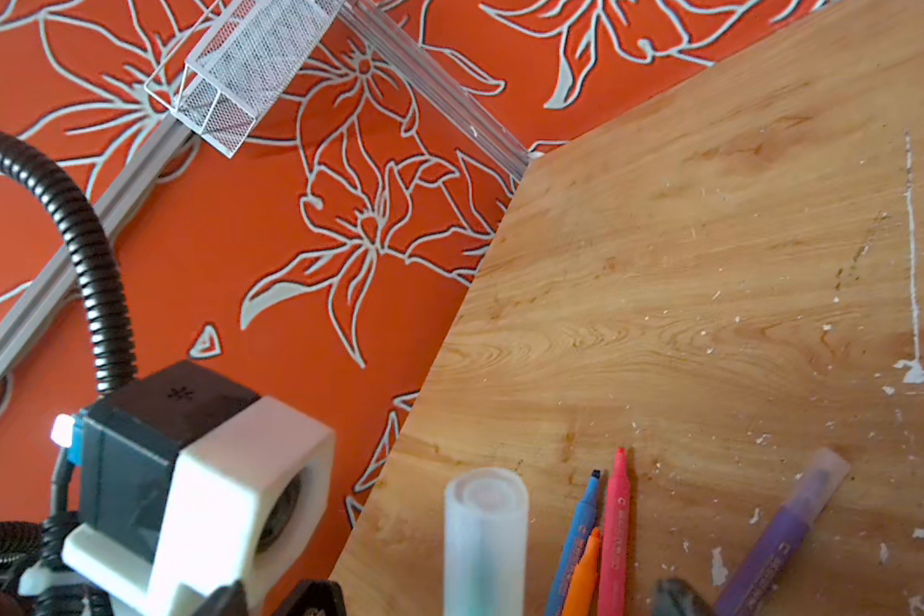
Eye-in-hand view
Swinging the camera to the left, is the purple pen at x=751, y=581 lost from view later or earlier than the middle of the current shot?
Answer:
Earlier
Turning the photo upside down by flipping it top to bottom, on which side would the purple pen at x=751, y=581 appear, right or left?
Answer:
Right
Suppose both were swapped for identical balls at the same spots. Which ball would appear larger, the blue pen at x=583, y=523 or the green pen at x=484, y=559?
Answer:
The green pen
